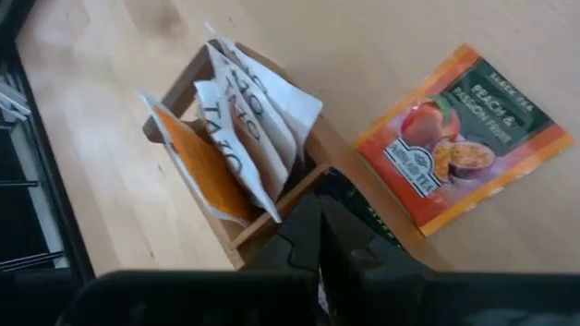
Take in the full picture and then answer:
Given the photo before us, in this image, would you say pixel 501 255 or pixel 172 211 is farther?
pixel 172 211

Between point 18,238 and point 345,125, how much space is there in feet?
7.945

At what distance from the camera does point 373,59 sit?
173 mm

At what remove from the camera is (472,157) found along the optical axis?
0.482ft

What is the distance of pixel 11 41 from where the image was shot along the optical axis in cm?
38.9

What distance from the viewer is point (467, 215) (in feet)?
0.488

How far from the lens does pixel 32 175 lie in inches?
80.75

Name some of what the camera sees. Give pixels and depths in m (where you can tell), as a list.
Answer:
- peach packet (467, 137): 0.148 m
- dark packet (373, 221)

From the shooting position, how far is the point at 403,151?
0.530ft

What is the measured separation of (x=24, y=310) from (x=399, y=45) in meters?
0.389

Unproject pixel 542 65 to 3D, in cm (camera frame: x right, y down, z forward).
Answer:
(11.6, -4.5, 13.6)

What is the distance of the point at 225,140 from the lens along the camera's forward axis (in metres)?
0.125

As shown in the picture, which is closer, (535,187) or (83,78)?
(535,187)

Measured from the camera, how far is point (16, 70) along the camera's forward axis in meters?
0.385

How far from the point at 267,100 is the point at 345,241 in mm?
68

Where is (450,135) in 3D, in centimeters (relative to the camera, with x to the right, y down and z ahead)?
(8.1, -1.4, 15.1)

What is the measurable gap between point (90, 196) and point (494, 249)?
1.134 ft

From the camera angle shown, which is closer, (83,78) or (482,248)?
(482,248)
